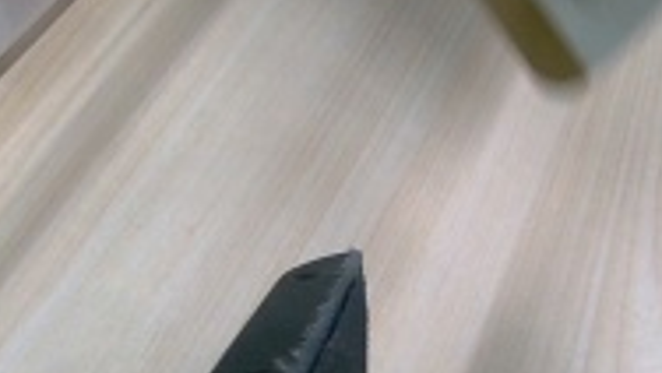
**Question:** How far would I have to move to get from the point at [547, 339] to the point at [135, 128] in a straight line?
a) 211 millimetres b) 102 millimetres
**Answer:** b)

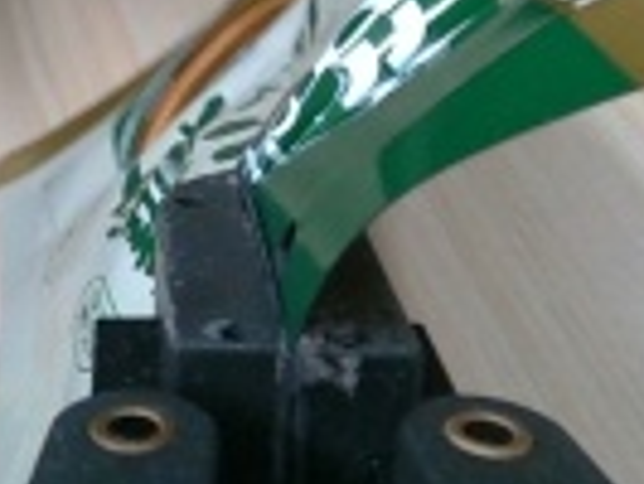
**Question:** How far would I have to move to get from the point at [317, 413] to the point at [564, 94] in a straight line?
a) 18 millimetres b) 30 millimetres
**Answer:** b)

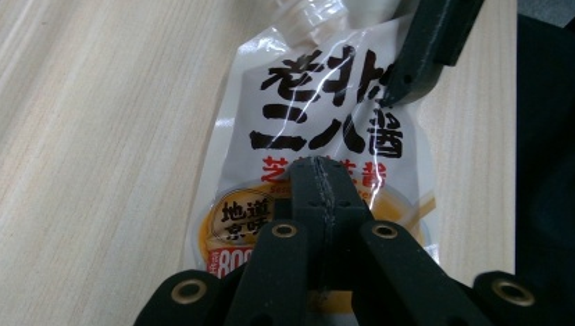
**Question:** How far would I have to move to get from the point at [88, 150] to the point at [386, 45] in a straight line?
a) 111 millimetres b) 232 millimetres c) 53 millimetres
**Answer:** a)

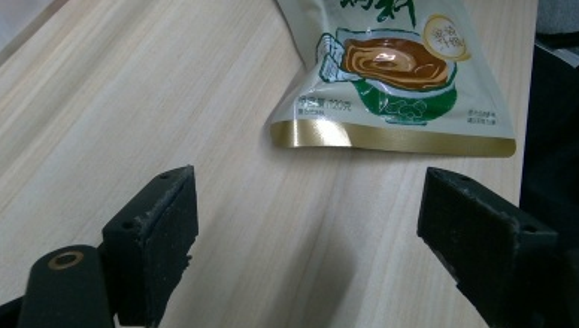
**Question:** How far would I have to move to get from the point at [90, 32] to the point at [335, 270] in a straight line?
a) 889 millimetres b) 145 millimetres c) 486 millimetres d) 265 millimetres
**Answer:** b)

